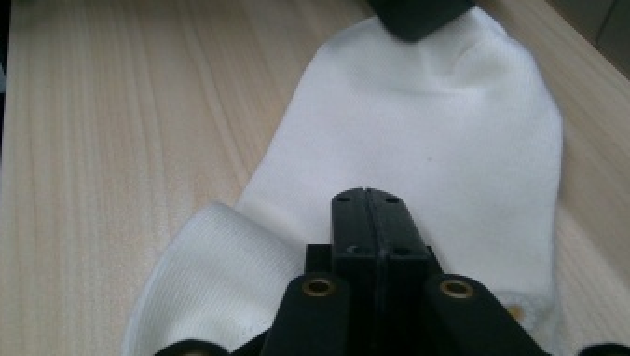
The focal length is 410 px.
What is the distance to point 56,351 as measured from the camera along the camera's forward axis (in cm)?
11.3

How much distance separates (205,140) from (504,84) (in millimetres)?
97

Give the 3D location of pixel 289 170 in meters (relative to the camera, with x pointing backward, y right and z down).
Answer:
(-0.124, -0.008, -0.002)

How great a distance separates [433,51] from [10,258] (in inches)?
5.92

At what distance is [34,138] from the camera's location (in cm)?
15.7

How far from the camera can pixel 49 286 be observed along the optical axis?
124mm

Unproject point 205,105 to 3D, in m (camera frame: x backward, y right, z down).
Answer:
(-0.154, -0.041, -0.027)

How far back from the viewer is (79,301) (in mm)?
120

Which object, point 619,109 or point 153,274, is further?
point 619,109

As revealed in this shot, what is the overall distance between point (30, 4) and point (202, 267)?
193 millimetres

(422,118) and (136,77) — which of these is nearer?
(422,118)

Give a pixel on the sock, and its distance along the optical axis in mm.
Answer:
(414, 125), 118 mm

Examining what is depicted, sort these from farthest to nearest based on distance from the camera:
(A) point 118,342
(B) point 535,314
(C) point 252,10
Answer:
(C) point 252,10 → (A) point 118,342 → (B) point 535,314

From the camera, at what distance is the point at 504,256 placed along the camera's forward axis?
95 mm

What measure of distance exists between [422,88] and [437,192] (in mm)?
37

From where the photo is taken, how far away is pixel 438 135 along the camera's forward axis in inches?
4.42

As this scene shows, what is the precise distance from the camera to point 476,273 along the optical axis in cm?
9.5

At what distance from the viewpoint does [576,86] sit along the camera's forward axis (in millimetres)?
133
